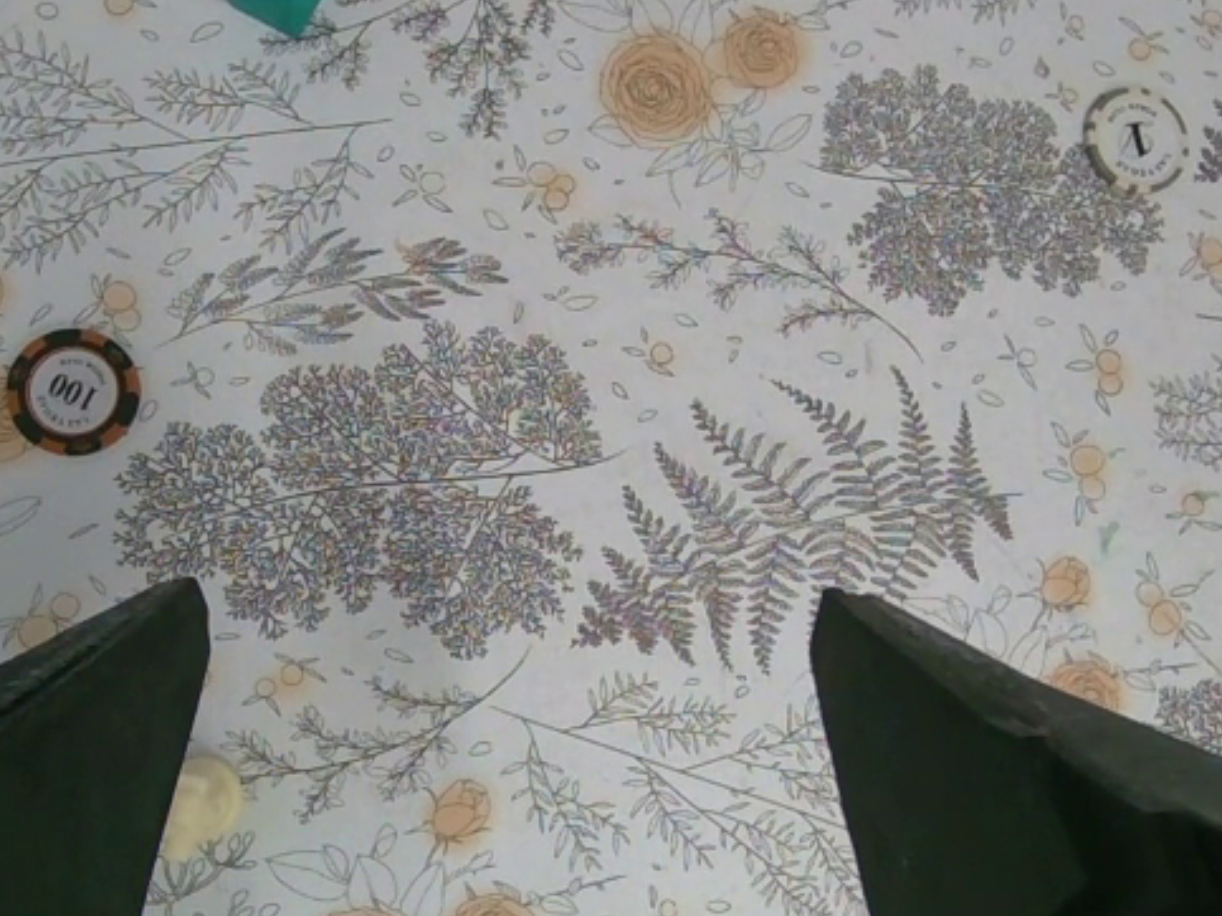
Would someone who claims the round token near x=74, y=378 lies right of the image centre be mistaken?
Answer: yes
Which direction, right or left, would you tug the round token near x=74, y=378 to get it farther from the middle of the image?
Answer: left
